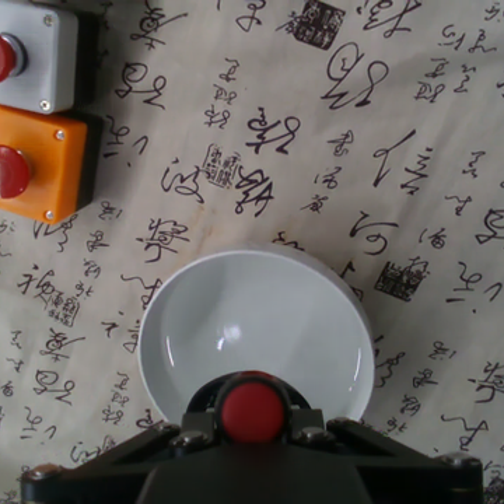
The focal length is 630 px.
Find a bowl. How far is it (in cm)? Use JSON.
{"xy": [259, 329], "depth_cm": 53.5}
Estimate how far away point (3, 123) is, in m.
0.47
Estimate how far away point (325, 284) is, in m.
0.50
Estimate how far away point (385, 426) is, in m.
0.57
